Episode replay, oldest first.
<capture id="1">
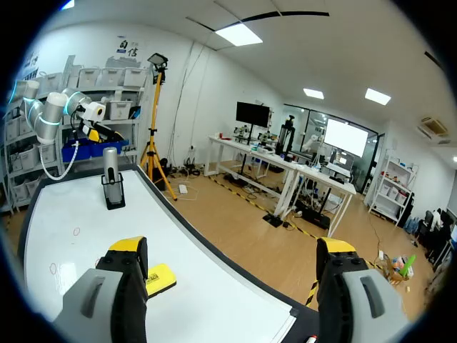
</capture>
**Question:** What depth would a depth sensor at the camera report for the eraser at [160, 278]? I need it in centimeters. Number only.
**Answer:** 21

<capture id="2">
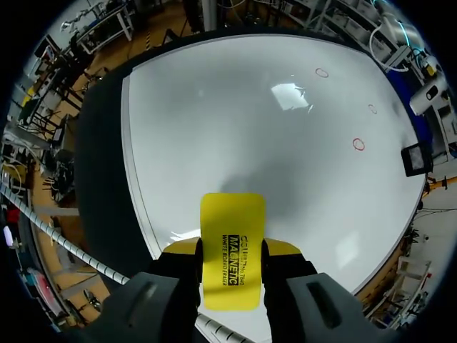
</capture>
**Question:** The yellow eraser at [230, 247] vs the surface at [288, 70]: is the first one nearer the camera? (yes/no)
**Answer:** Yes.

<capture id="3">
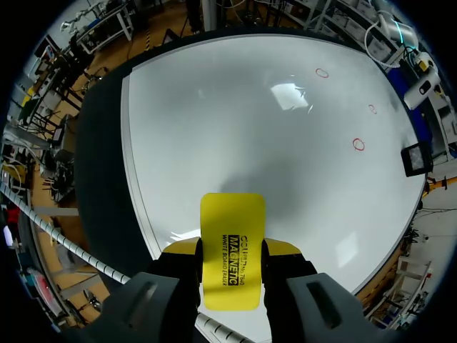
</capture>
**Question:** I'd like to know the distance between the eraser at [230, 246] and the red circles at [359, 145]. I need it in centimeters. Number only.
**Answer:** 26

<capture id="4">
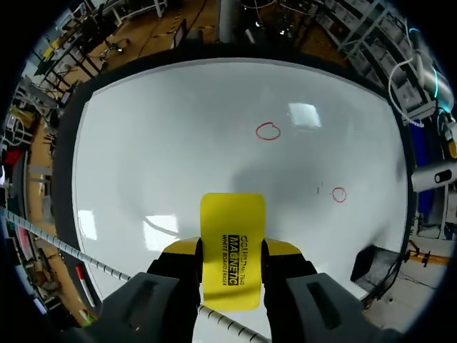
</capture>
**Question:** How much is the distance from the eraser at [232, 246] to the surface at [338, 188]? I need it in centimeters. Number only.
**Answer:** 20

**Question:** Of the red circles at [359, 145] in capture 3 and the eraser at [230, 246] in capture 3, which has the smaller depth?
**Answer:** eraser

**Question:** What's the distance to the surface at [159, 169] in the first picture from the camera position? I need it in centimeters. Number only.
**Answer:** 177

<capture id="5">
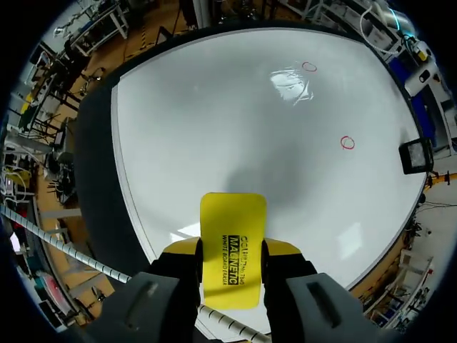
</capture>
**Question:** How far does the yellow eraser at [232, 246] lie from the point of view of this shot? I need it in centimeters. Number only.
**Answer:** 10

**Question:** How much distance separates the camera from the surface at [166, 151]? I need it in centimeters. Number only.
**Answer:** 19

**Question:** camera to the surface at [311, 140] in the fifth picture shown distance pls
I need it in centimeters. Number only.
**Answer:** 19

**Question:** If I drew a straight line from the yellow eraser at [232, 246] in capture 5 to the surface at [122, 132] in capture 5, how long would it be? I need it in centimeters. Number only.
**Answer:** 24

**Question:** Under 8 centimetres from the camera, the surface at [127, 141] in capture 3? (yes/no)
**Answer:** No.

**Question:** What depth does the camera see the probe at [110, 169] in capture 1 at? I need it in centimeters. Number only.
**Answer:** 35

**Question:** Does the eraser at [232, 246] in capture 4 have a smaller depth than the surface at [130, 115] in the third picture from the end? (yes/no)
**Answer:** Yes.

